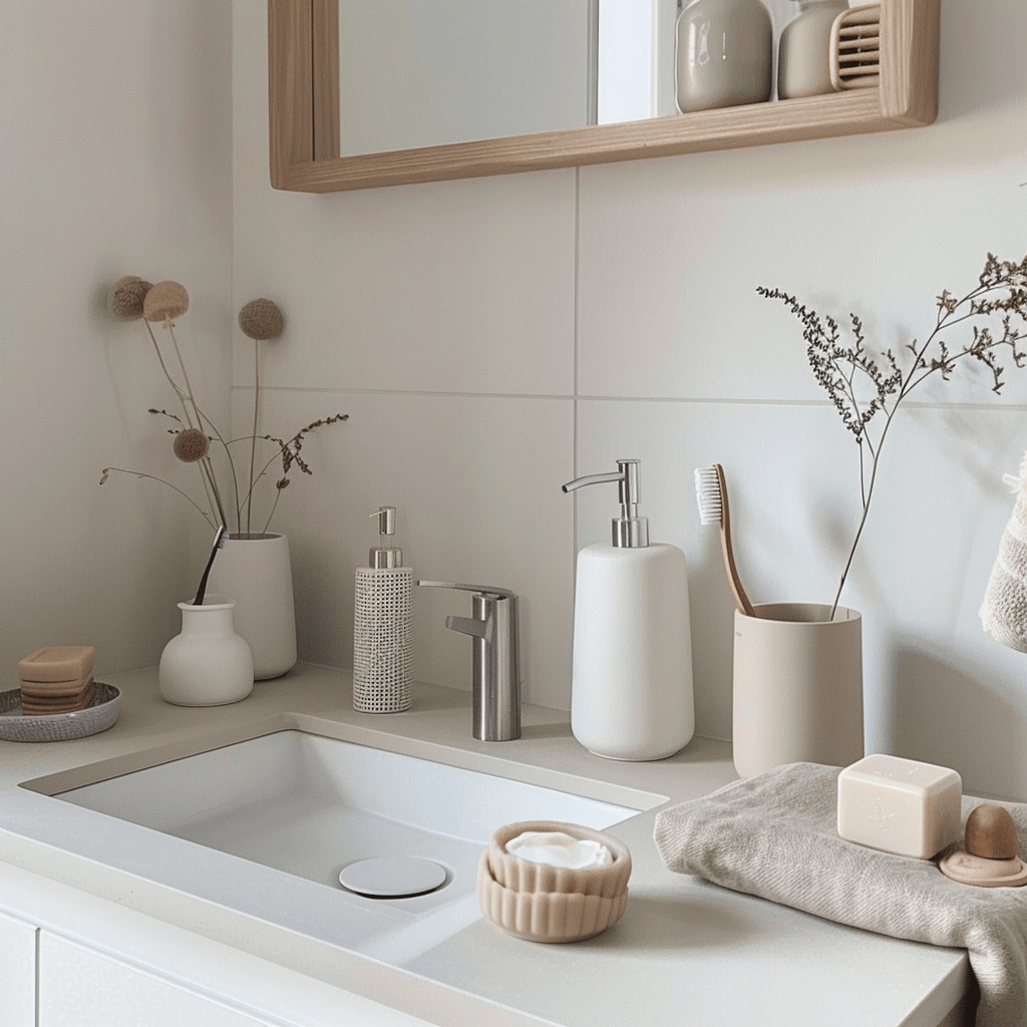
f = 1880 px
**Question:** Ranking the beige ribbed bowl near x=546, y=910 and the beige toothbrush holder by distance from the camera, which comes out farther?
**Answer:** the beige toothbrush holder

**Question:** Does the white ceramic soap dispenser near x=631, y=637 measure wider than 1.5 inches across?
**Answer:** yes

**Question:** What's the length of the vector from the white ceramic soap dispenser near x=631, y=637 to the beige ribbed bowl near x=546, y=910? Report lengths in inches.
**Answer:** 11.3 inches

**Question:** Based on this photo, what's the distance between the white vase with dried flowers near x=199, y=447 and the sink drain cover near x=392, y=878? Report lengths in inches.
**Answer:** 15.7 inches

**Question:** Quick question, how long is the white vase with dried flowers near x=199, y=447? Report lengths in inches.
**Answer:** 11.9 inches

**Question:** Depth estimate for the sink drain cover, please. Report lengths in inches.
**Answer:** 46.1 inches

